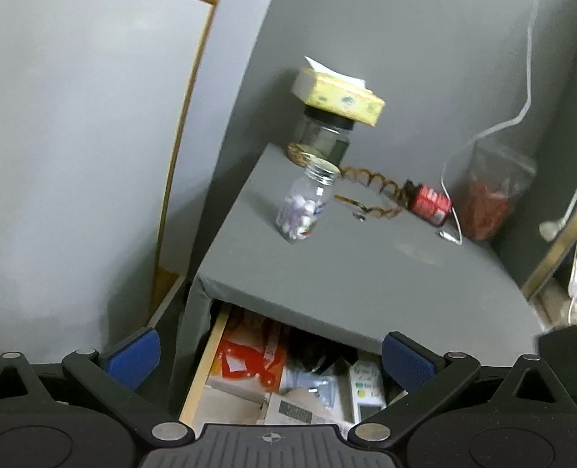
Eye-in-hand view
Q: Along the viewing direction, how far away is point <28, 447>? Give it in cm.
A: Estimated at 4.0 cm.
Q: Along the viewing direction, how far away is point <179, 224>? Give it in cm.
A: Estimated at 62.0 cm.
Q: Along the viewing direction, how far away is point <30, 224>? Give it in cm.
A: Estimated at 21.2 cm.
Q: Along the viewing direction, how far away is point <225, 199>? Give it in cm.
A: Estimated at 71.7 cm.
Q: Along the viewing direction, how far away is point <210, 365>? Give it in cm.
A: Estimated at 30.1 cm.
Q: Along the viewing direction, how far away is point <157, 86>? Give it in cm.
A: Estimated at 34.3 cm.
